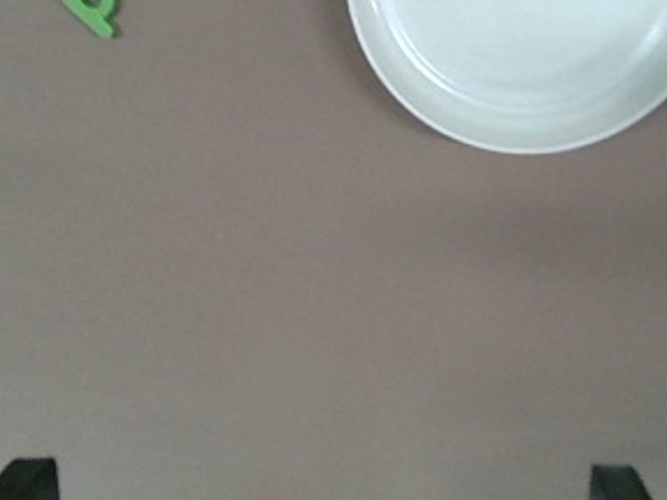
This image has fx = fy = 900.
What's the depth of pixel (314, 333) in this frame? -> 0.571 m.
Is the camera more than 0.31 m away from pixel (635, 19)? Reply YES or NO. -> YES.
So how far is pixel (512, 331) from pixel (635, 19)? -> About 0.206 m.
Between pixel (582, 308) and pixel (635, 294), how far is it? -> Approximately 0.034 m.
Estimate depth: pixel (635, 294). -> The depth is 0.548 m.
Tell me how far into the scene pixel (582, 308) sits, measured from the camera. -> About 0.554 m.
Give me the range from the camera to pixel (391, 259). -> Approximately 0.545 m.
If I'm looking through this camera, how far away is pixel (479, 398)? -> 0.587 m, roughly.
